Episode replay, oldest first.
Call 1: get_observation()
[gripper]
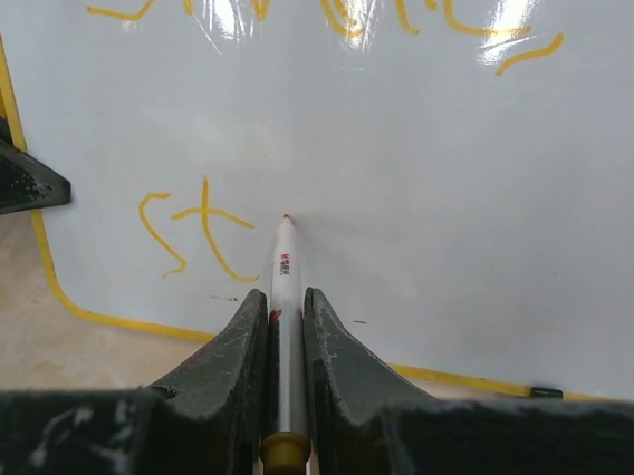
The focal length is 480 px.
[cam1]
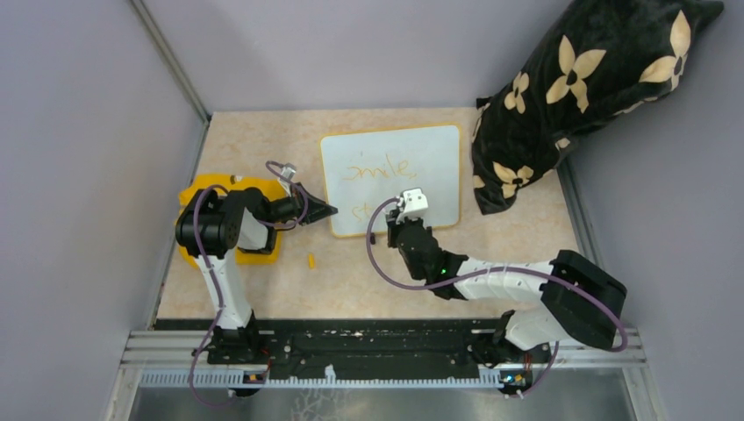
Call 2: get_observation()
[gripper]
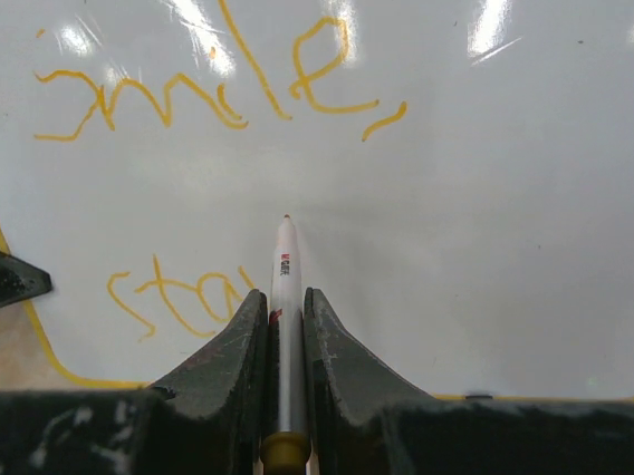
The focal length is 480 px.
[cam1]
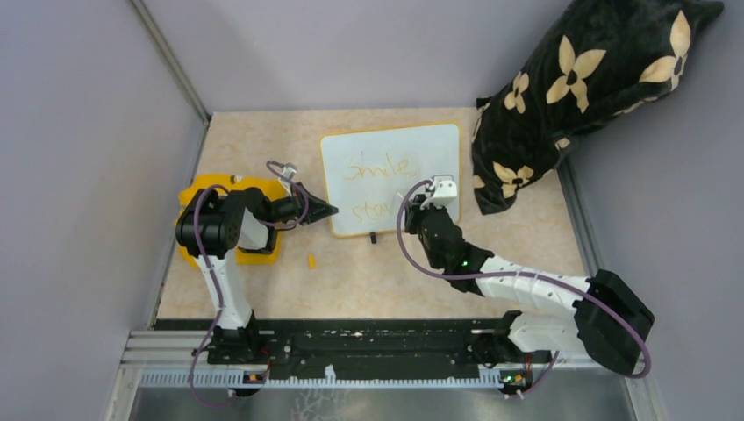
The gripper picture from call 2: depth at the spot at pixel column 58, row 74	22 centimeters.
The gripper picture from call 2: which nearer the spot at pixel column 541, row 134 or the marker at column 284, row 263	The marker at column 284, row 263.
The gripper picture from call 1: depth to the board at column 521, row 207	19 centimeters.
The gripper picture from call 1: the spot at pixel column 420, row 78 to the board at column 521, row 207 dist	6 centimeters.
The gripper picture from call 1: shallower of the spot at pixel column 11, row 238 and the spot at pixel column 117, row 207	The spot at pixel column 117, row 207.
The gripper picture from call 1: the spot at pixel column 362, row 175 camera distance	20 centimeters.
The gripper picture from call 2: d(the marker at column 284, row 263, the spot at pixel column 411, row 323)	10 centimeters.
